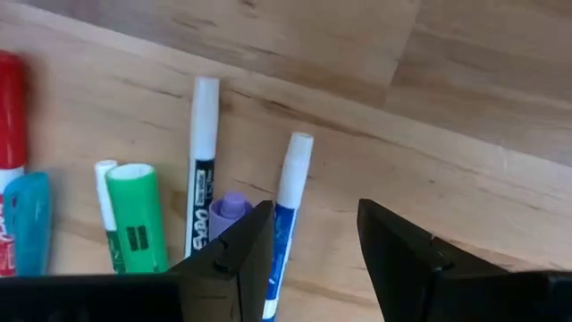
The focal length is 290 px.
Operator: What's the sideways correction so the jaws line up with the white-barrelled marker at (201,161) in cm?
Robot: left 4.5cm
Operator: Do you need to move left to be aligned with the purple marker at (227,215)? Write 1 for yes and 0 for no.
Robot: 1
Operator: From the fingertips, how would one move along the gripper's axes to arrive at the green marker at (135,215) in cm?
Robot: left 7.3cm, down 0.6cm, forward 0.8cm
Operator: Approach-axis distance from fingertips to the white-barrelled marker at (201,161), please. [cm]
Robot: roughly 1.1cm
